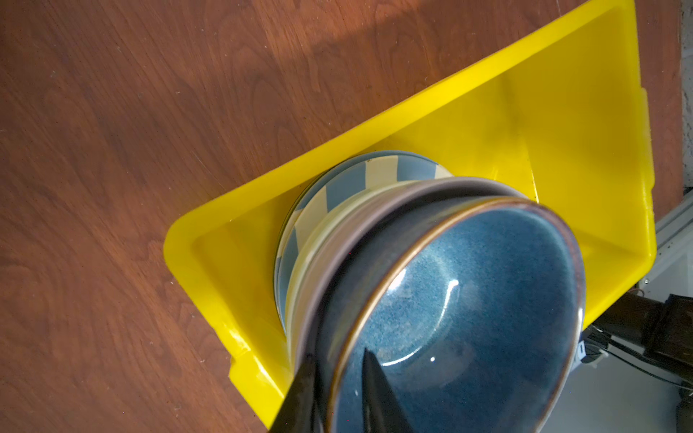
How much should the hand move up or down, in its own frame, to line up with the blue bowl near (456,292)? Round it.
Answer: Down: 1 in.
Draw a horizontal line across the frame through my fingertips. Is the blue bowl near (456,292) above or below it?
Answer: Above.
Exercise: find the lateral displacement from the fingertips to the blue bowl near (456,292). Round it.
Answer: Right: 3 in.
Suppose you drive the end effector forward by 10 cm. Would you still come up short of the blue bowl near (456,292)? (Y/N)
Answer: N.
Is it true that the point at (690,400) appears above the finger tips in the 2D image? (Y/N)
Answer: N.
